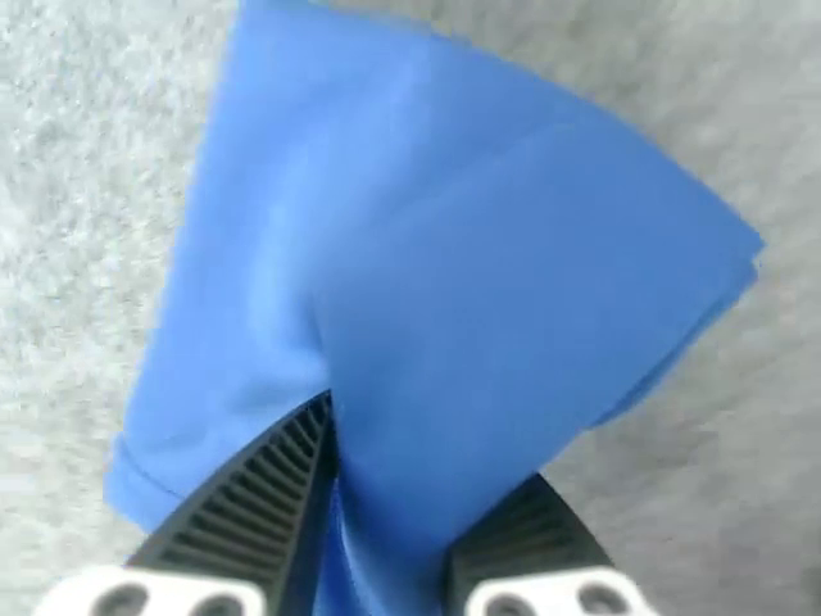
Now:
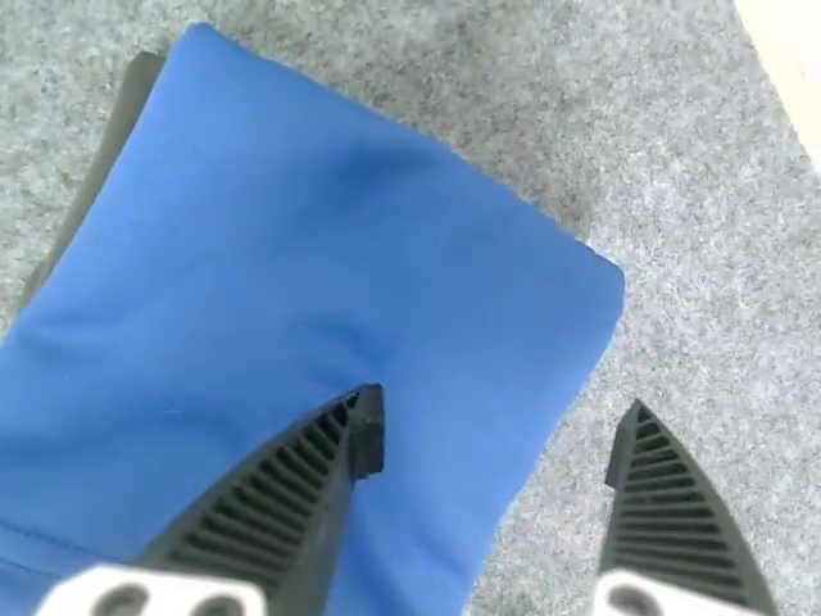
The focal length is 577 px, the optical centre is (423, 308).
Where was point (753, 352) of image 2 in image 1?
out of view
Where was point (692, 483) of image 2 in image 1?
on the gripper
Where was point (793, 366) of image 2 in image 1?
out of view
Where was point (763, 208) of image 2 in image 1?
out of view
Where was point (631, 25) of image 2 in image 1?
out of view
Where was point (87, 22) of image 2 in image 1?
out of view
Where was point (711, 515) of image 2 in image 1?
on the gripper
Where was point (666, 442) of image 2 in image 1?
on the gripper
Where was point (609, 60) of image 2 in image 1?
out of view
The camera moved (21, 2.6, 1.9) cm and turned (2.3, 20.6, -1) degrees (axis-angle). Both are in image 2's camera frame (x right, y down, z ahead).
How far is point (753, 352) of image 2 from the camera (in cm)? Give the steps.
In image 1: out of view, so can't triangulate
Depth by eye ≈ 23.4 cm
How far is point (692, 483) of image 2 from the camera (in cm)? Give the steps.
In image 1: it moves with the camera, so can't triangulate
Depth by eye ≈ 9.7 cm
